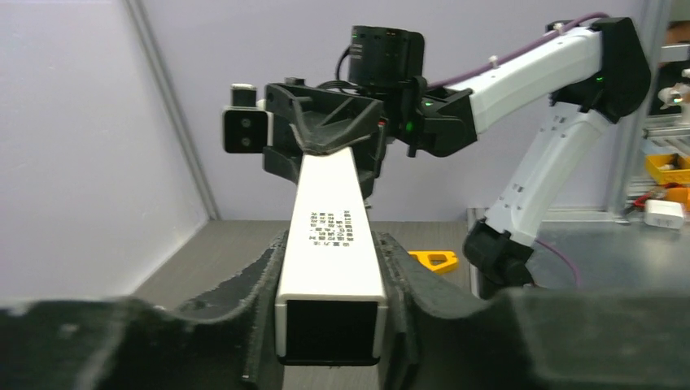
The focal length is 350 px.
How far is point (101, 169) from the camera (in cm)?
73.9
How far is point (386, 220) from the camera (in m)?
0.901
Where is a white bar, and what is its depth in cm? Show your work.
Position in the image: (331, 272)
Edge pixels: (285, 252), (375, 252)
Size in the image = 375 - 285 = 90 px
Physical size: about 2.8 cm
Depth = focal length * physical size / size in the image = 350 * 2.8 / 90 = 10.9 cm
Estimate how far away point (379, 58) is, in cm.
32.1
